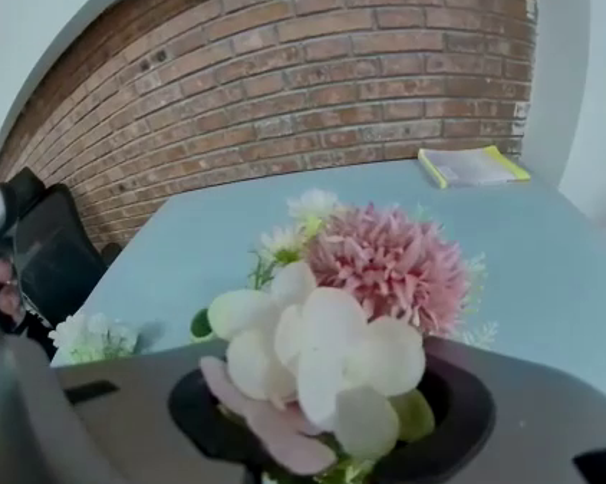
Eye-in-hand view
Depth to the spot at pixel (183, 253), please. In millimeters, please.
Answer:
Depth: 482 millimeters.
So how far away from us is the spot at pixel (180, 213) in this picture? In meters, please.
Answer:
0.645 meters, roughly.
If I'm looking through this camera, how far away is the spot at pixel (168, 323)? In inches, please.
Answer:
13.5 inches, roughly.
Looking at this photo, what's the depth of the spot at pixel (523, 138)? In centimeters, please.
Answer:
The spot at pixel (523, 138) sits about 42.6 centimeters away.
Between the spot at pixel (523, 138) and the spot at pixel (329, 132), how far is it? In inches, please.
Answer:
24.9 inches or so.
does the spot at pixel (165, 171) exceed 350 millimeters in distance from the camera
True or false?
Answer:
True
